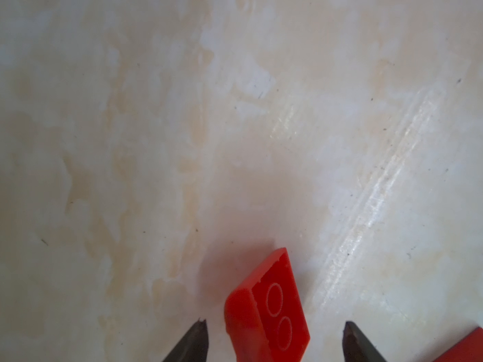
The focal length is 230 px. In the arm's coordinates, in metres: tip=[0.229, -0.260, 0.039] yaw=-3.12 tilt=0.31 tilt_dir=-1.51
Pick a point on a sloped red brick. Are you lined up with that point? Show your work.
Sloped red brick: at (267, 331)
Going straight down, the gripper lands at: (273, 334)
Offset right in the picture: about -0.003 m
Offset up in the picture: about 0.004 m
Picture right, in the arm's axes = (cos(yaw), sin(yaw)) = (cos(-3.12), sin(-3.12)) = (-1.000, -0.022)
Picture up, in the arm's axes = (-sin(yaw), cos(yaw)) = (0.022, -1.000)
Move = offset right * picture right + offset up * picture up = -0.003 * (-1.000, -0.022) + 0.004 * (0.022, -1.000) = (0.003, -0.004) m
New position = tip + move = (0.229, -0.260) + (0.003, -0.004) = (0.232, -0.264) m
Distance to move = sqrt(0.003^2 + (-0.004)^2) = 0.005 m
Lined up (within 0.02 m)? 0.005 < 0.02, so yes
